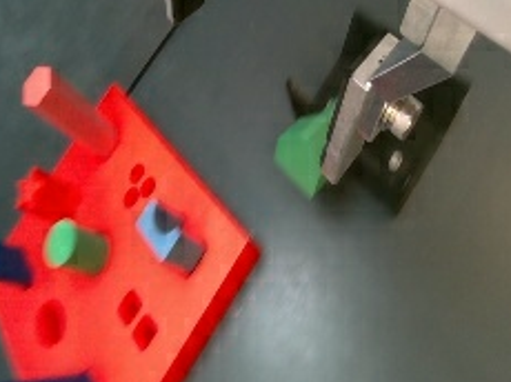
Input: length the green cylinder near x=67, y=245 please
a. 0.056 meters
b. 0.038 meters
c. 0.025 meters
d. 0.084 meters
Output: a.
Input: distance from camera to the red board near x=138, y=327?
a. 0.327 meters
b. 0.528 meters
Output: a.
